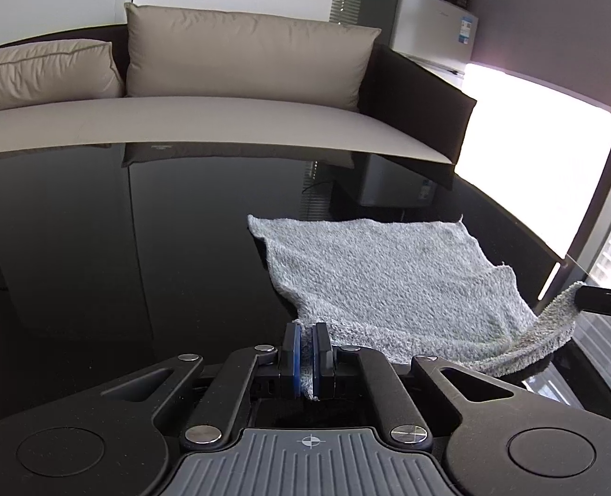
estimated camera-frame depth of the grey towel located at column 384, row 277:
12.3 in
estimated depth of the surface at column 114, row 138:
24.3 in
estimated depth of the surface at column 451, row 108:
36.3 in
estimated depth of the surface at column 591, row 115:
35.5 in
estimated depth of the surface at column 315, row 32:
44.6 in
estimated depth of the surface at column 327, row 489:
1.8 in
